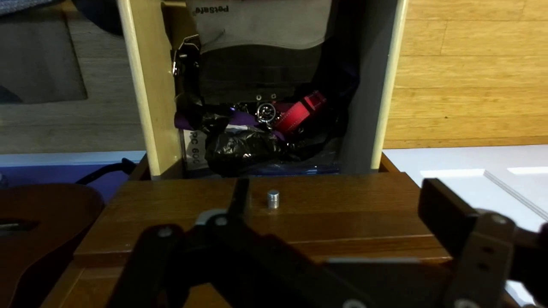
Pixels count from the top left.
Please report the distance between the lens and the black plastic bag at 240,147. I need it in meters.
0.48 m.

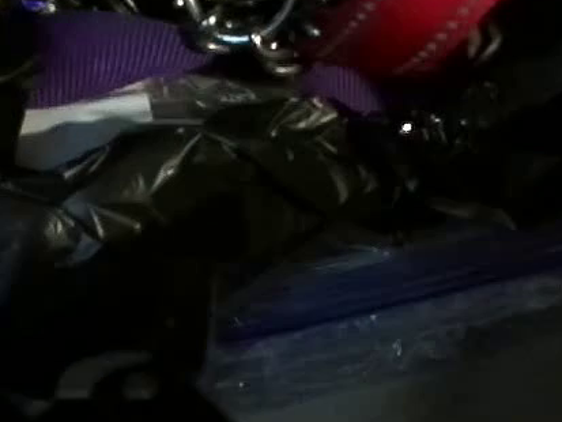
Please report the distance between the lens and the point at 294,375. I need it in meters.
0.31 m.

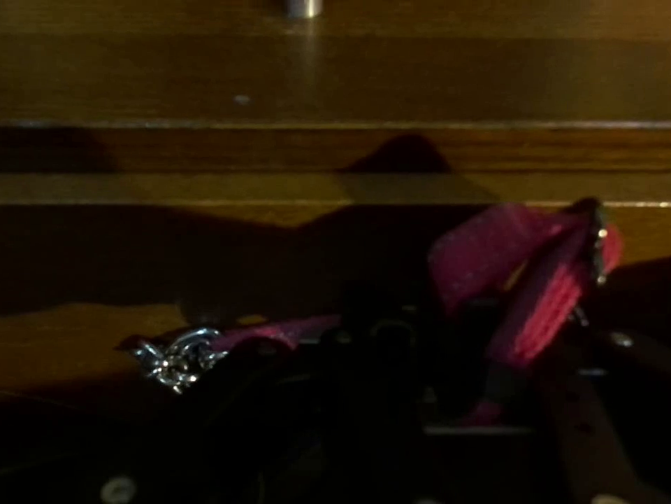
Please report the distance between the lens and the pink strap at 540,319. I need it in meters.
0.12 m.

